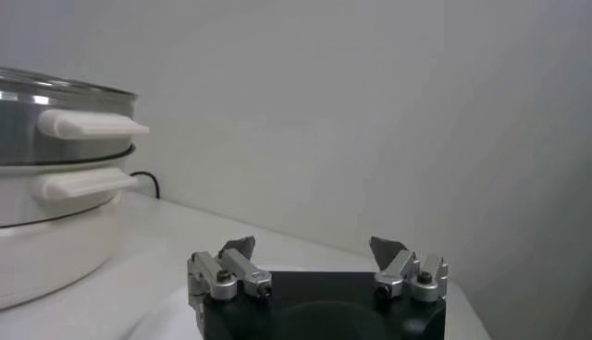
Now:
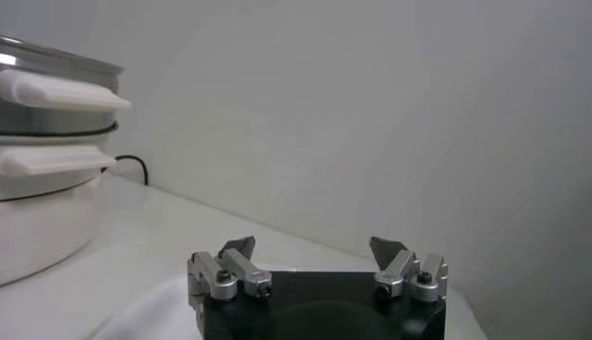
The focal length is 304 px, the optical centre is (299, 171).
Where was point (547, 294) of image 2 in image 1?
[540, 281]
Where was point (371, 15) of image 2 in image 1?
[360, 30]
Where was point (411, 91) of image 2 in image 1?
[401, 98]
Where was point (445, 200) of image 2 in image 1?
[439, 197]
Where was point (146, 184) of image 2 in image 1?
[158, 197]
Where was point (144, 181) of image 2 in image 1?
[156, 195]
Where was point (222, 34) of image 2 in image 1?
[222, 54]
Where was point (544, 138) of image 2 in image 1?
[527, 135]
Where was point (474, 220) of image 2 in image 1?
[467, 215]
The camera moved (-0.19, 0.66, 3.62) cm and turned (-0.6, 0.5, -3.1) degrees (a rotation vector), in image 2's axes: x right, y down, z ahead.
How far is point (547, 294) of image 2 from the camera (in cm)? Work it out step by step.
Same point in image 1: (540, 281)
Lens distortion: small
Without the rotation = (540, 281) rotated by (0.6, -0.5, 3.1) degrees = (529, 289)
Shift in x = 529 − 547 = -18 px
Pixels from centre = 529 − 299 = 230 px
Depth = (focal length × move right − pixels from centre × move ahead) / shift = (304 × (-0.19) − 230 × 3.62) / (-18) = (-57.76 − 832.6) / (-18) = -890.36 / (-18) = 49.5 cm
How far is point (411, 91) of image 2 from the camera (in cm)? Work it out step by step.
Same point in image 1: (401, 98)
Lens distortion: small
Without the rotation = (401, 98) rotated by (0.6, -0.5, 3.1) degrees = (402, 100)
Shift in x = 402 − 411 = -9 px, too small to triangulate
Depth ≈ 49.1 cm
